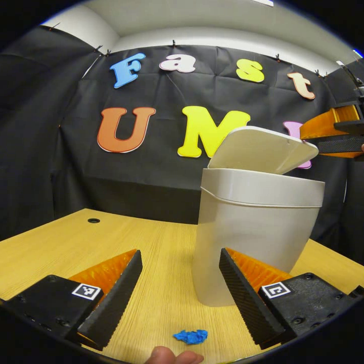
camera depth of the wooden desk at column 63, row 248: 307 millimeters
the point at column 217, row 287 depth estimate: 193 millimeters
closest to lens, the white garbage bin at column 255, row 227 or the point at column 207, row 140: The white garbage bin at column 255, row 227
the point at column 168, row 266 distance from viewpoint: 339 millimeters
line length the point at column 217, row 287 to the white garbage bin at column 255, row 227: 126 millimeters
